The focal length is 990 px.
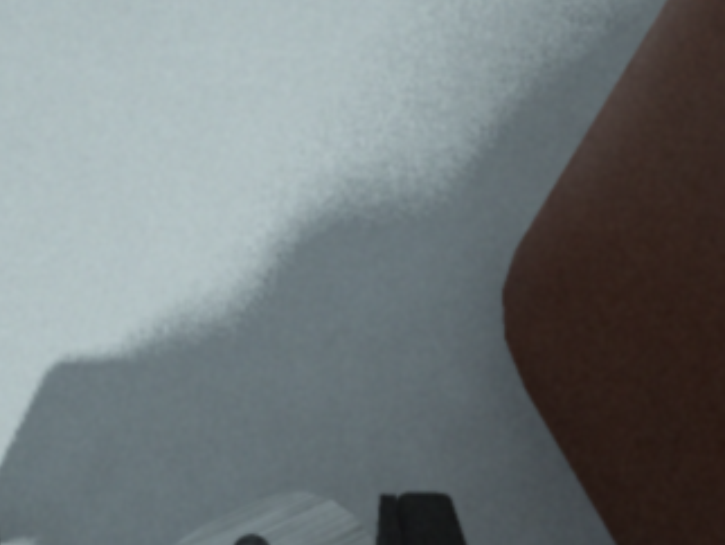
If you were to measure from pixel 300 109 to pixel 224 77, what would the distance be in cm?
1.1

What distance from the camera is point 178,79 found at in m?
0.13

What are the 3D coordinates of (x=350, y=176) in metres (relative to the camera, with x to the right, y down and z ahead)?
(-0.002, -0.012, 0.131)

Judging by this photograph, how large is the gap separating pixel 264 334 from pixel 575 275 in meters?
0.04

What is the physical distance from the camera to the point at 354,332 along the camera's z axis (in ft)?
0.39

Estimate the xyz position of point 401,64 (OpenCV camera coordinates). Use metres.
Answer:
(0.005, -0.029, 0.144)

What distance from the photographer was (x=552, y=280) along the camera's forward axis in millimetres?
109

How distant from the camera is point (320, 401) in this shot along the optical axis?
4.42 inches

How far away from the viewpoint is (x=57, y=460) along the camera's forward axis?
4.02 inches

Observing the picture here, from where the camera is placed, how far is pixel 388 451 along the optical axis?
4.35 inches

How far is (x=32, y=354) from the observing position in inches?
4.25

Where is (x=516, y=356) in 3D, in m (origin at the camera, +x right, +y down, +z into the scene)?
(0.018, 0.010, 0.119)

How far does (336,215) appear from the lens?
12.7cm

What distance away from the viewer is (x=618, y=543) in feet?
0.36
